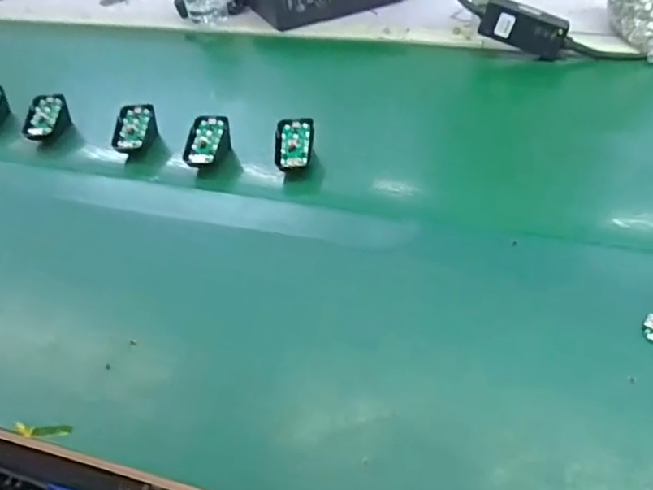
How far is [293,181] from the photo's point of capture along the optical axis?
68.9 cm

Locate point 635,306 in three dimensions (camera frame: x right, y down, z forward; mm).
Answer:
(263, 53, 492)

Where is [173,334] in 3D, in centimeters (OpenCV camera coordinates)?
(-15.5, 9.1, 62.6)

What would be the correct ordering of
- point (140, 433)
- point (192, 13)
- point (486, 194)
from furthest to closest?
point (192, 13) → point (486, 194) → point (140, 433)

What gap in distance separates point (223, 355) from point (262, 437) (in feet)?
0.33

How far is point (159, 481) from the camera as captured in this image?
0.51m

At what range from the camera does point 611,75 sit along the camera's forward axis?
0.81 m

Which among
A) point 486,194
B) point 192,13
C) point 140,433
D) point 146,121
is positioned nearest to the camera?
point 140,433

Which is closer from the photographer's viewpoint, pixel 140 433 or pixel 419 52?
pixel 140 433

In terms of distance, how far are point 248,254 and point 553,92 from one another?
0.51 metres

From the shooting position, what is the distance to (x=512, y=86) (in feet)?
2.80

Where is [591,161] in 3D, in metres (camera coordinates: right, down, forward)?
(0.400, -0.126, 0.871)

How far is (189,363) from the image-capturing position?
0.64m

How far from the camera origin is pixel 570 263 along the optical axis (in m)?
0.53

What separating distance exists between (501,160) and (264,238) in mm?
416

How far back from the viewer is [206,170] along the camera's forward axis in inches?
28.51

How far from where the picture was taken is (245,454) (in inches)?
25.71

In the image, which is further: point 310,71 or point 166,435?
point 310,71

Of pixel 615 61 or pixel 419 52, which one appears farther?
pixel 419 52

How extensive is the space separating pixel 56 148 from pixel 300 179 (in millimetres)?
346

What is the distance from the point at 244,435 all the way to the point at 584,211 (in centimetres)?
60.1

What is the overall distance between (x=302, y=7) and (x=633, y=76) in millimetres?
519

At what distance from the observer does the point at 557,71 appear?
2.707ft
